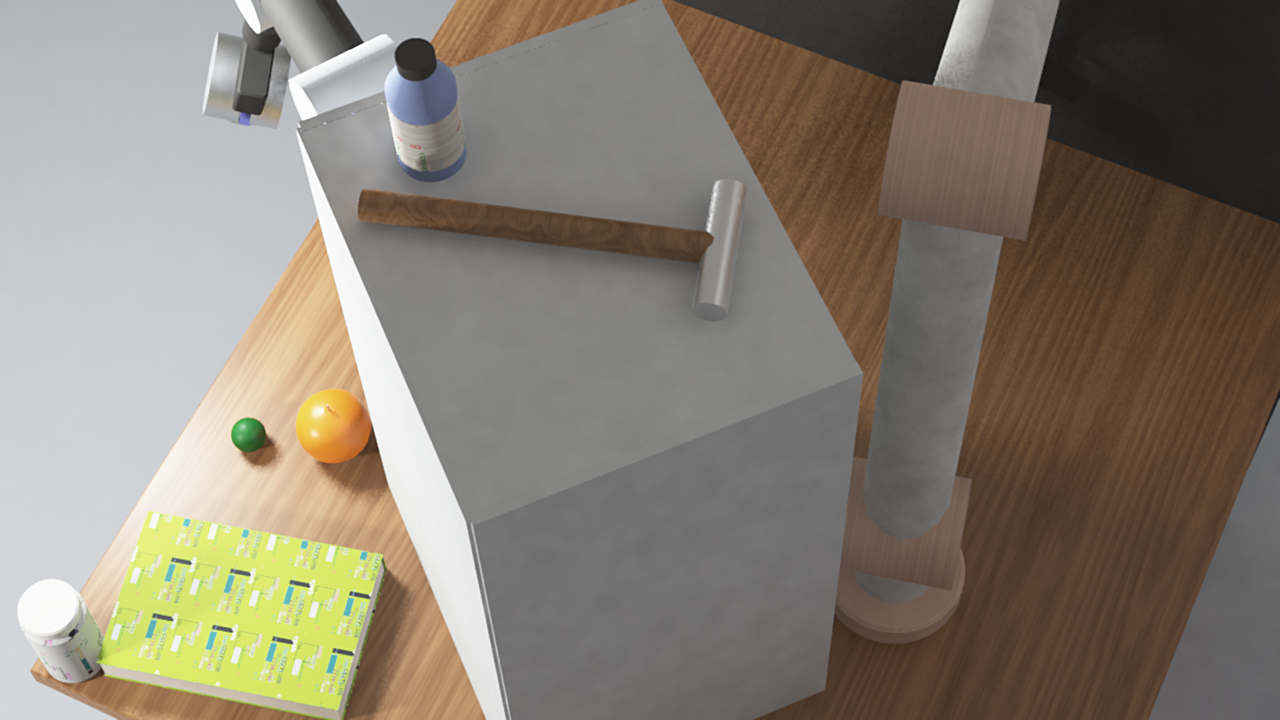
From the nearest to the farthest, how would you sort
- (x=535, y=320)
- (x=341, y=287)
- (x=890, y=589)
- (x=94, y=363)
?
(x=535, y=320) < (x=341, y=287) < (x=890, y=589) < (x=94, y=363)

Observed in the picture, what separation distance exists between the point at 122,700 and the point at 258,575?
177 mm

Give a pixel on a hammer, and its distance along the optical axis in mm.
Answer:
(588, 233), 1806 mm

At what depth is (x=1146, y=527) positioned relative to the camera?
94.56 inches

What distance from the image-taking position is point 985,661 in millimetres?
2337

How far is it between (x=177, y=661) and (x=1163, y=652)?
95.6cm

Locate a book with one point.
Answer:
[243, 616]

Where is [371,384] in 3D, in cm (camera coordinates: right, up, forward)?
(-23.9, -2.2, 213.7)

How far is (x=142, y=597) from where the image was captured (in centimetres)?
235.3

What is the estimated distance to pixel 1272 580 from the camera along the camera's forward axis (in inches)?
122.93

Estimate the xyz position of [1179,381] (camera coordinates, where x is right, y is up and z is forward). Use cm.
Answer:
(55.7, -2.2, 248.1)

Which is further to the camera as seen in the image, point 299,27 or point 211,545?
point 211,545

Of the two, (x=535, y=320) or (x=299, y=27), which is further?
(x=299, y=27)

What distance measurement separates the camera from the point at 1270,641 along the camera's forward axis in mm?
3081

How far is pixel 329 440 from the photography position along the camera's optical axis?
7.890ft

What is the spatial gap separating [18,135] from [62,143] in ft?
0.223

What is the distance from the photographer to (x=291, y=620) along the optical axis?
7.668 ft

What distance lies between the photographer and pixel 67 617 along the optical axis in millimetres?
2250

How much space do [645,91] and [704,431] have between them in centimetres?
30.6
